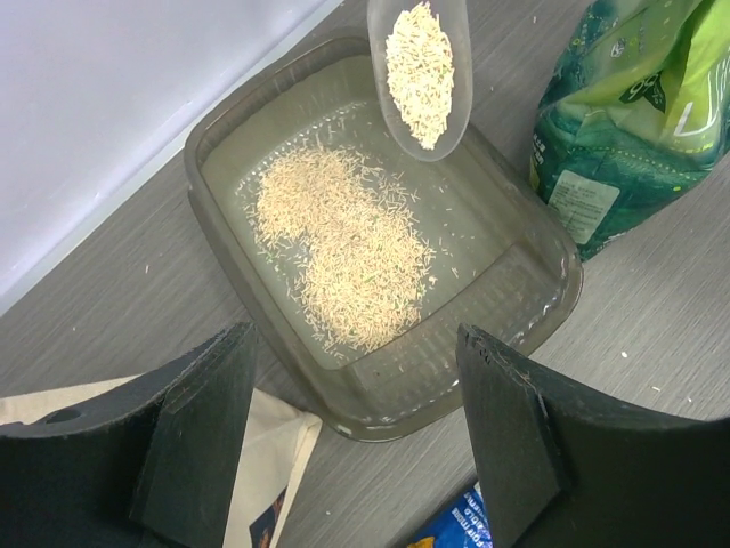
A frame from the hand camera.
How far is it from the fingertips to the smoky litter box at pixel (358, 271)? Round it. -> 12 inches
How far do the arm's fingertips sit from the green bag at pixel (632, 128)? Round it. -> 10 inches
